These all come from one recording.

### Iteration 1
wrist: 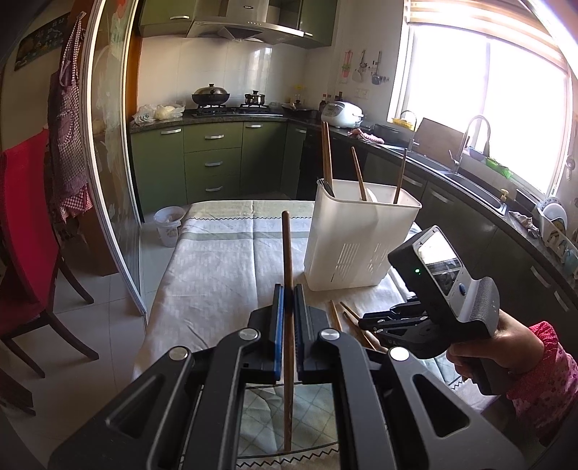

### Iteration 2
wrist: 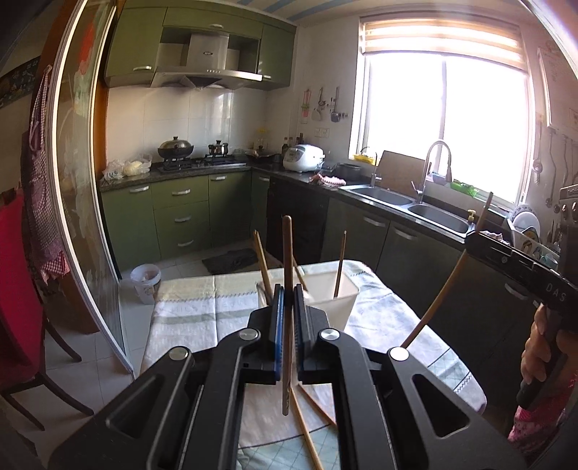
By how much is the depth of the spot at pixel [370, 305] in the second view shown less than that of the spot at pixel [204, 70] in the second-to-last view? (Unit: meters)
1.02

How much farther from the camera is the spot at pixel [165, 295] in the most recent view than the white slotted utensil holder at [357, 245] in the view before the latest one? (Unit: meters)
0.18

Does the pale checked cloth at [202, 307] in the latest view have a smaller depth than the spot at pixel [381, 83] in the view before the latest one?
yes

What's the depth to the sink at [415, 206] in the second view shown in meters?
1.13

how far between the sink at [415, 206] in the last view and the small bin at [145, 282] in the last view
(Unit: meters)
1.75

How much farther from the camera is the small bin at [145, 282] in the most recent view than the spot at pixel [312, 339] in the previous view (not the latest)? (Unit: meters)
1.15

